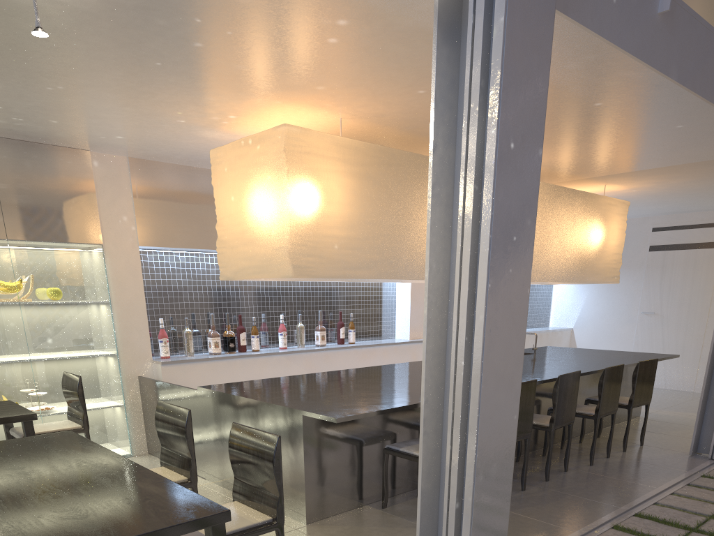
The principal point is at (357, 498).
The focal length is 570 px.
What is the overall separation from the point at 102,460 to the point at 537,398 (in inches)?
75.3

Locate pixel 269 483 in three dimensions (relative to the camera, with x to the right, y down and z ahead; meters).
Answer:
(-0.20, -0.03, 1.28)

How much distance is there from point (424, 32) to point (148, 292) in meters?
1.78

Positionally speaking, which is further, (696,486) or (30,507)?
(696,486)

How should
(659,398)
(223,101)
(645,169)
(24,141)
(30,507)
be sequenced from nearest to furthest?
1. (30,507)
2. (223,101)
3. (24,141)
4. (645,169)
5. (659,398)

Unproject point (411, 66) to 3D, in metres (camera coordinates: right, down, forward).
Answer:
(0.13, -1.06, 1.41)

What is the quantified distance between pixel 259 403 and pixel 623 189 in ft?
8.34

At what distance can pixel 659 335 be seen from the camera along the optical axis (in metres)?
4.35

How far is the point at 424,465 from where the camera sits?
1329 millimetres

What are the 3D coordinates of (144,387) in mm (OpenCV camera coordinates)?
(-943, -493, 2547)

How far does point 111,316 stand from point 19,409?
62cm

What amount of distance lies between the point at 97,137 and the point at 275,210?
81 centimetres

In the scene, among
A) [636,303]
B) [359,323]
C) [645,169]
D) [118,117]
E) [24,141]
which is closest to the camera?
[118,117]

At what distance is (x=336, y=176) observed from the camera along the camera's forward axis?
182cm

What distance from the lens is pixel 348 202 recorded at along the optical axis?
6.15 feet

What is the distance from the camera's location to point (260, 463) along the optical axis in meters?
1.28

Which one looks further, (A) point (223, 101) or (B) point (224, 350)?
(B) point (224, 350)

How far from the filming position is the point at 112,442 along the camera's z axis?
2.56m

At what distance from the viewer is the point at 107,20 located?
1.17m

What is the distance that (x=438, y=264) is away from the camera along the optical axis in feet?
3.92

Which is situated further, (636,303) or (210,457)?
(636,303)

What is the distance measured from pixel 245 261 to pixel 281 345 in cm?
112

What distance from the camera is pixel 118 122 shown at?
6.10 ft
